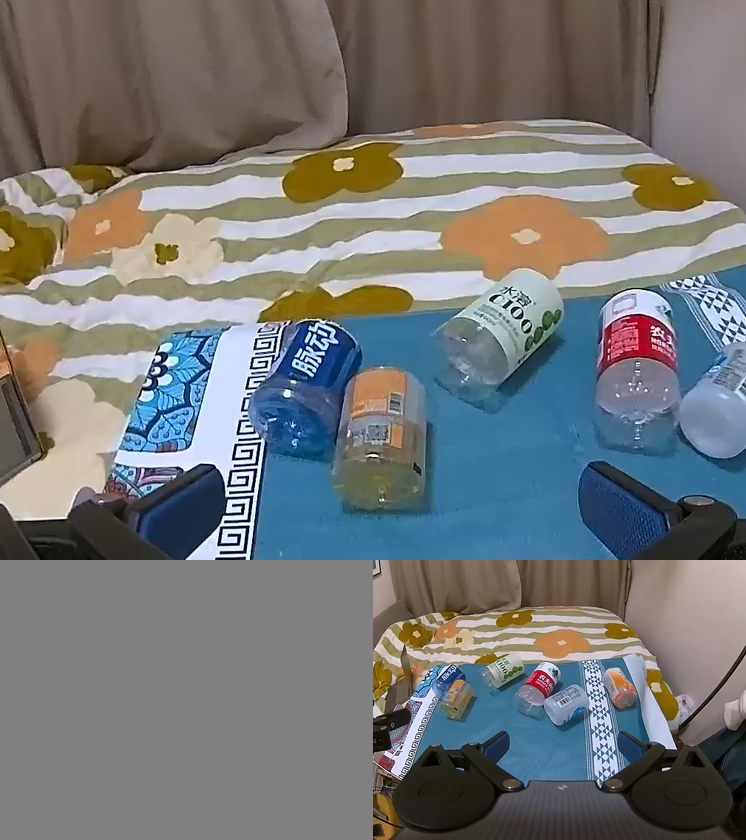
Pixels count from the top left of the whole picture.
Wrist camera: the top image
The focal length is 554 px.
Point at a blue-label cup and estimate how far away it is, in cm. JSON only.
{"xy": [306, 386], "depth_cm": 36.9}
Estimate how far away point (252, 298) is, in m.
0.888
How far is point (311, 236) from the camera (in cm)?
99.9
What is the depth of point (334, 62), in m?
1.197
